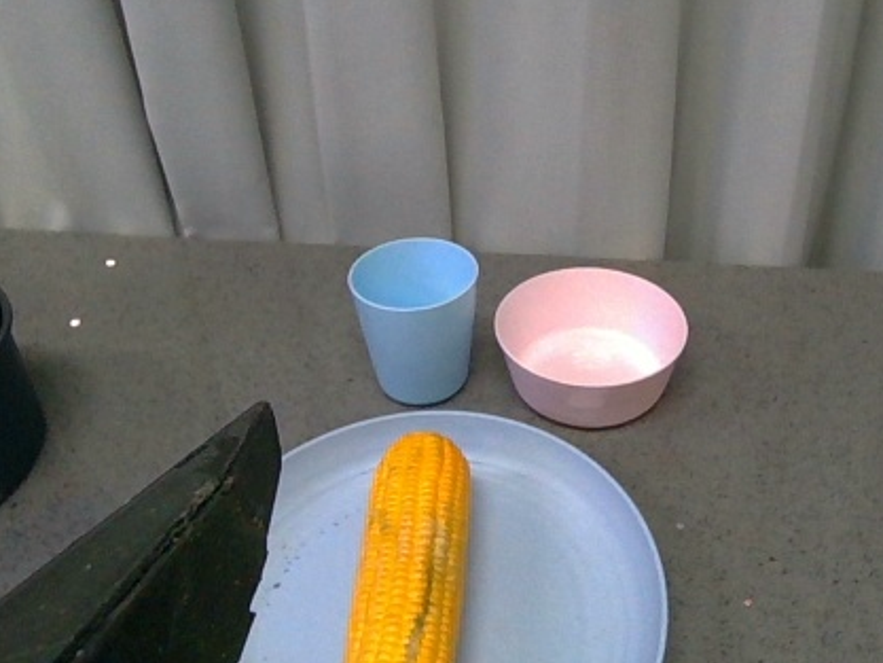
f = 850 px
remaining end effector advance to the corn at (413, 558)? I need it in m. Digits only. 0.169
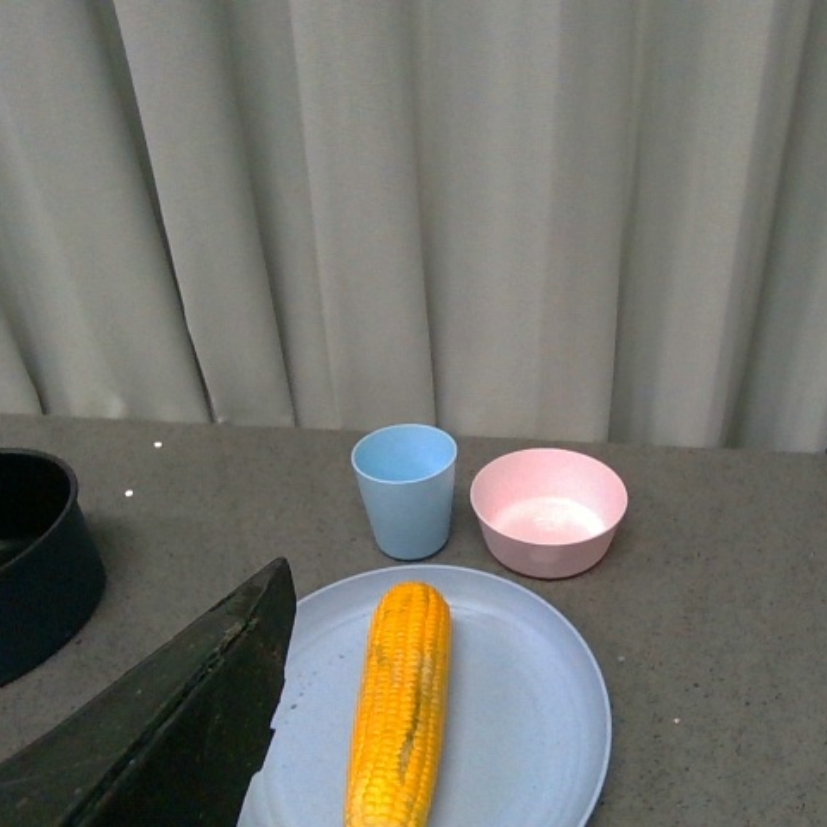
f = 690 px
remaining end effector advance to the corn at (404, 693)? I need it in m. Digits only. 0.164
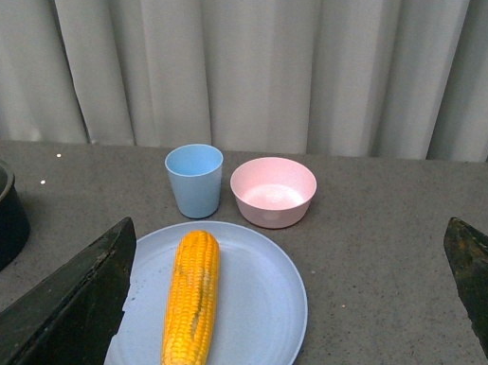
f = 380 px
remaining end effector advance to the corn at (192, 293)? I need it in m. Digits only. 0.163
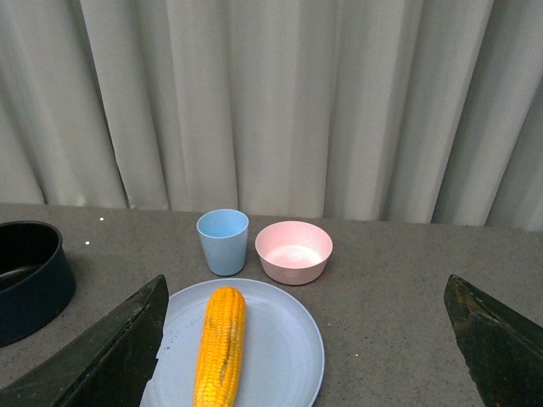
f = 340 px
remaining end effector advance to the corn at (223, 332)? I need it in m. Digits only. 0.175
